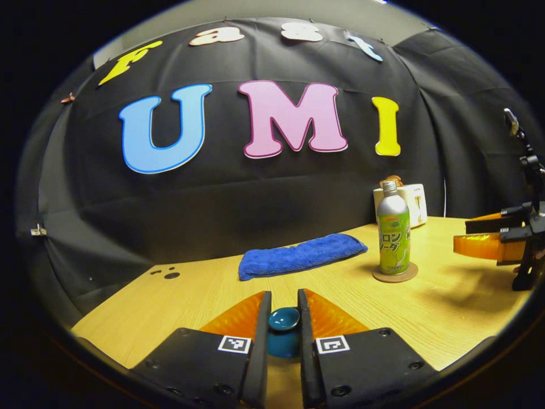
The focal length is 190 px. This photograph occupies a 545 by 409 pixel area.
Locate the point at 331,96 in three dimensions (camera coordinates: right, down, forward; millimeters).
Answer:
(219, -474, 558)

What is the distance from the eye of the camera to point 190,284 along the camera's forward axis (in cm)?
41.1

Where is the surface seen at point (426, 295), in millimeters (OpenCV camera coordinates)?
(228, 154, 164)

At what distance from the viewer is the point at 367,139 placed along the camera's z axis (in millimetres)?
613

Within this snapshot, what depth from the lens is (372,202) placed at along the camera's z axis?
67.2 cm

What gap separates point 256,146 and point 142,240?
1.807ft

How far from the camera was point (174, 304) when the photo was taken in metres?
0.30

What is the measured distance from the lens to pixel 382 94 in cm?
58.3

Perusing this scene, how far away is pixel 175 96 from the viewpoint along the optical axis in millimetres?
458

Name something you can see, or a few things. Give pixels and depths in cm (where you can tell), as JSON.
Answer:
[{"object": "toaster", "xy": [416, 201], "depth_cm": 47.9}, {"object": "coaster", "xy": [394, 278], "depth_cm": 24.7}, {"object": "table", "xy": [195, 289], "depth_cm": 37.9}, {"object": "bottle", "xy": [394, 236], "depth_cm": 24.7}, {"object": "lid", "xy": [284, 319]}, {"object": "towel", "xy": [301, 255], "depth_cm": 45.9}]

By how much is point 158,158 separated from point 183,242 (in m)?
0.33

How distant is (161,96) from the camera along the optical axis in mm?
446

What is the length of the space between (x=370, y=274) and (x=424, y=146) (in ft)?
2.77

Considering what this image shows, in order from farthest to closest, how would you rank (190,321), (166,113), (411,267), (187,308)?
(166,113) → (187,308) → (411,267) → (190,321)

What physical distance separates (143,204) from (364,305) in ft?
2.22

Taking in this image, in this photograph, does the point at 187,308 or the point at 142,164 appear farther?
the point at 142,164

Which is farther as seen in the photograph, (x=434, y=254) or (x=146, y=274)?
(x=146, y=274)

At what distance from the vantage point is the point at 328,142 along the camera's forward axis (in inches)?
22.97
